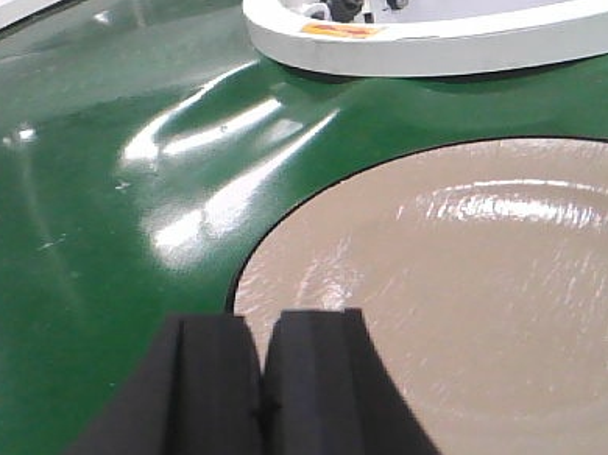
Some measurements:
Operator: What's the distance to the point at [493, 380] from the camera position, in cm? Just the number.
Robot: 29.4
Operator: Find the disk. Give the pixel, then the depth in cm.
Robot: [529, 303], 32.1 centimeters
